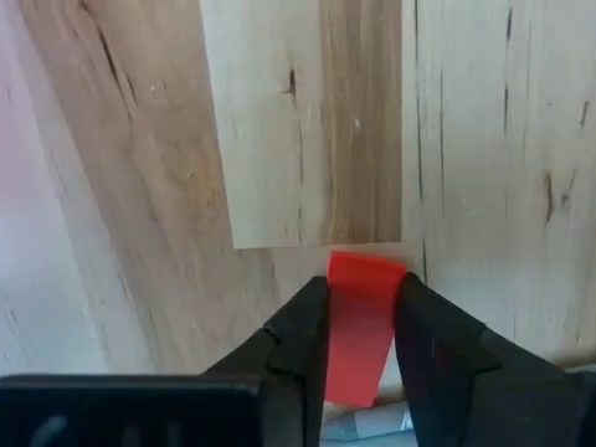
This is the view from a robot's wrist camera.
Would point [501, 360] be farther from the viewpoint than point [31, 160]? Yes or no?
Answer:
no
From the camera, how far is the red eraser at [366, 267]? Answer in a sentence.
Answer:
Looking through the camera, the red eraser at [366, 267] is about 9.4cm away.
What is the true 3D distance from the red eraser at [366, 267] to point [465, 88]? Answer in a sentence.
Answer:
The distance separating the red eraser at [366, 267] and point [465, 88] is roughly 4.4cm.
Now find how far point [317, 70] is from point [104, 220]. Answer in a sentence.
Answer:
The straight-line distance between point [104, 220] and point [317, 70] is 6.2cm.
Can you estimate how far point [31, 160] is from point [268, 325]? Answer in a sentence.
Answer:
A string stretched from point [268, 325] to point [31, 160] would measure 6.9cm.
